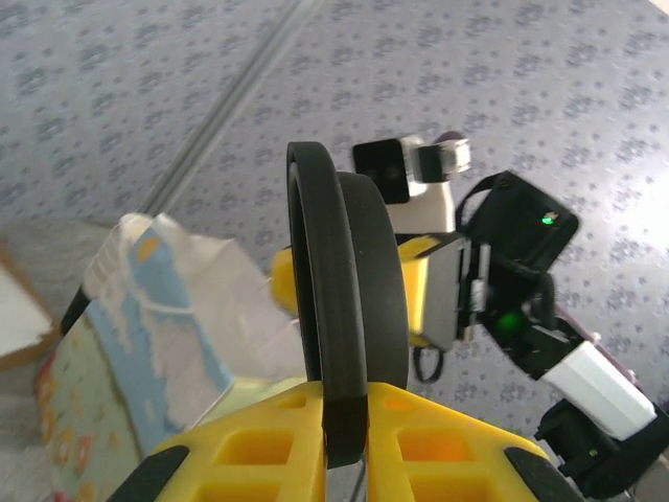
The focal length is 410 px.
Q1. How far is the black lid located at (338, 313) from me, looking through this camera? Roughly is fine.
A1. Maybe 0.08 metres.

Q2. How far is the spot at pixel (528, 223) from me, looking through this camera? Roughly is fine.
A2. Maybe 0.29 metres.

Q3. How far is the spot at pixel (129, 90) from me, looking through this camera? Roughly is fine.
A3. Maybe 0.68 metres.

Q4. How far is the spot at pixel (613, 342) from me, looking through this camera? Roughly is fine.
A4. Maybe 0.74 metres.

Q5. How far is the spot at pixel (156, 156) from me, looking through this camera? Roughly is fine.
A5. Maybe 0.85 metres.

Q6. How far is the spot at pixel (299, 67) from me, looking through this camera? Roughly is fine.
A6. Maybe 0.85 metres.

